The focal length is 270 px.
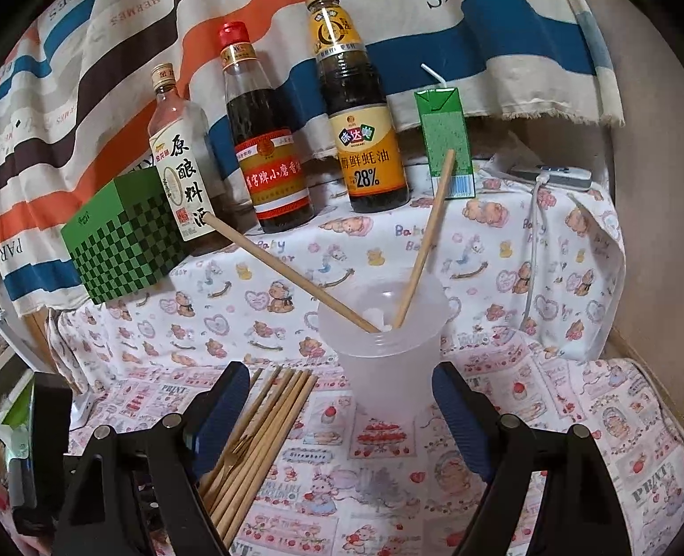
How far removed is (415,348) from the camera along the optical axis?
0.534 feet

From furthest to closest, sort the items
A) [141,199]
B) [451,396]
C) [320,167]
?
[320,167], [141,199], [451,396]

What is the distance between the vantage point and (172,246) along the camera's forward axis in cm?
29.3

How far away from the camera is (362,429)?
207 millimetres

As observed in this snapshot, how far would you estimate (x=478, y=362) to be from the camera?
0.781 feet

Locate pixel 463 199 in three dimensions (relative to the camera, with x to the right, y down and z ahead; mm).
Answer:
(112, -74, 228)

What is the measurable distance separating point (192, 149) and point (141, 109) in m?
0.18

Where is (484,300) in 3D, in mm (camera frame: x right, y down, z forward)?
(151, 23, 260)

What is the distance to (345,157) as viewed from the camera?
0.23 metres

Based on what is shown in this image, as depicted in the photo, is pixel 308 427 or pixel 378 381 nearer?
pixel 378 381

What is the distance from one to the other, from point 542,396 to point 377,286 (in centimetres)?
18.3

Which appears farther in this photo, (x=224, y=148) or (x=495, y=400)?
(x=224, y=148)

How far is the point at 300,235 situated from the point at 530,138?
13.31 inches

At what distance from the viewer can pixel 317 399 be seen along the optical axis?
0.826 feet

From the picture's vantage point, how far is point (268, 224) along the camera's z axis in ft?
0.91

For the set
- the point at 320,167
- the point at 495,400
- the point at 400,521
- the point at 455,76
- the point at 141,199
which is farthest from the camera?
the point at 320,167

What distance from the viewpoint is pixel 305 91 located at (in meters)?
0.23

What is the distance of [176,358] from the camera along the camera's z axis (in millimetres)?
343

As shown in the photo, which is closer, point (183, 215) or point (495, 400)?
point (495, 400)

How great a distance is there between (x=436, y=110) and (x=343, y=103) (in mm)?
82

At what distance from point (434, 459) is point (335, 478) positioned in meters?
0.08

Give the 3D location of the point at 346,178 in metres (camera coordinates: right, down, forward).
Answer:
(0.004, -0.096, 0.250)

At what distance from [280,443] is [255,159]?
0.884 feet
